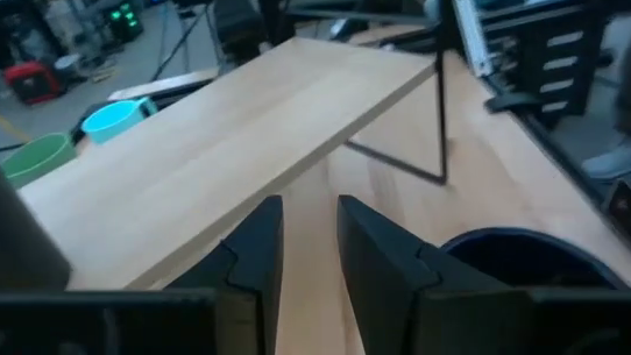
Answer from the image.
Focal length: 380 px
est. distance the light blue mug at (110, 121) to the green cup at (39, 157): 0.134 m.
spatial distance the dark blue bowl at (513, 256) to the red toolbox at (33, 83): 4.703 m.
